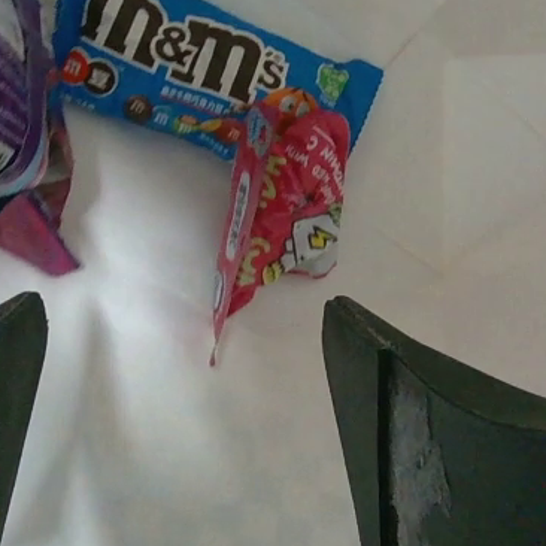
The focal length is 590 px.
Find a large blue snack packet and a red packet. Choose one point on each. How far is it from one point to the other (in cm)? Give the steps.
Large blue snack packet: at (151, 57), depth ≈ 21.6 cm
Red packet: at (263, 117), depth ≈ 22.4 cm
Gap in the image plane ≈ 4.7 cm
Depth gap = 22.4 - 21.6 = 0.8 cm
Total distance = √(gap in the image plane² + depth gap²) = √(4.7² + 0.8²) = 4.8 cm
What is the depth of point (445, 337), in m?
0.274
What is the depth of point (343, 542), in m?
0.238
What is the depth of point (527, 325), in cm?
29.4
